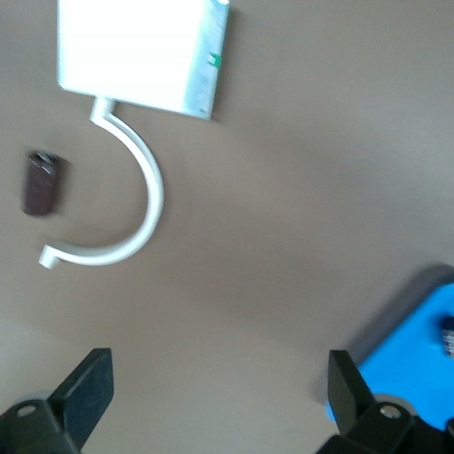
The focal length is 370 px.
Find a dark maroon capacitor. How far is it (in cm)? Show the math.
Position in the image: (42, 177)
Edge pixels: (38, 216), (45, 152)
Size in pixels = √((45 - 38)² + (216 - 152)²) = 64 px
Physical size ≈ 6.5 cm
Depth = focal length × physical size / size in pixels = 370 × 6.5 / 64 = 37.6 cm
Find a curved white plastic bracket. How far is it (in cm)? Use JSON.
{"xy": [56, 251], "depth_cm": 39.3}
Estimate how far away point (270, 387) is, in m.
0.513
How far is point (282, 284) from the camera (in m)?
0.442
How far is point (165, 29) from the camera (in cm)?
29.5
